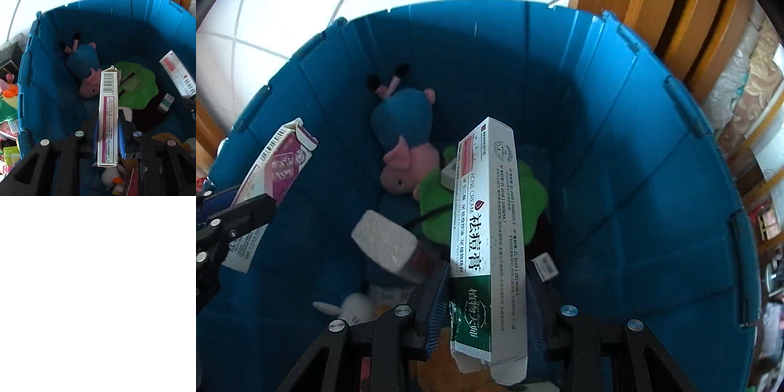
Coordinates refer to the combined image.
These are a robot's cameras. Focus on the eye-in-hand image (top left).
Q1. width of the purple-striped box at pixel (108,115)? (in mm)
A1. 20 millimetres

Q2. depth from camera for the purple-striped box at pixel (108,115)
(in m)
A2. 0.114 metres

